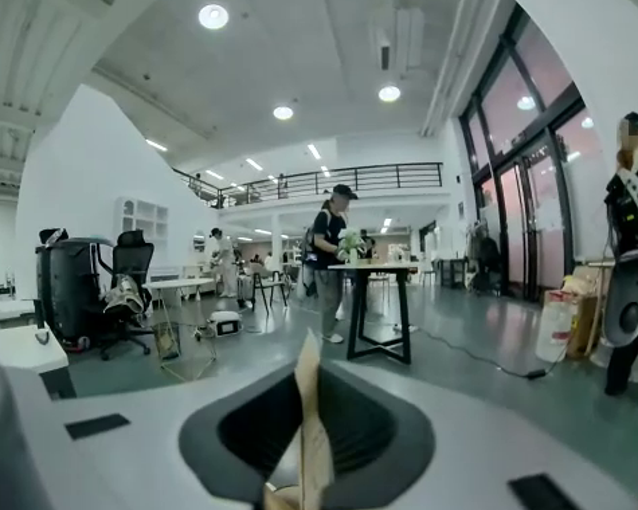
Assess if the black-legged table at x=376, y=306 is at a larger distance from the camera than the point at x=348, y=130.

no

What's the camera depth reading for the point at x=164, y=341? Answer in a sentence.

The photo places the point at x=164, y=341 at a depth of 4.5 ft.

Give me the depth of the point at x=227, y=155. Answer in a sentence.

The distance from the camera to the point at x=227, y=155 comes out to 22.8 ft.

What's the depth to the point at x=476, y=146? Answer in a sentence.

The point at x=476, y=146 sits 12.4 ft from the camera.

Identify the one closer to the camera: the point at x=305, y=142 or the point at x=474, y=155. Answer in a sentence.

In the depth comparison of the point at x=305, y=142 and the point at x=474, y=155, the closer one is the point at x=474, y=155.

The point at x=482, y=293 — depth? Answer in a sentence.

Judging by eye, the point at x=482, y=293 is 11.5 ft from the camera.

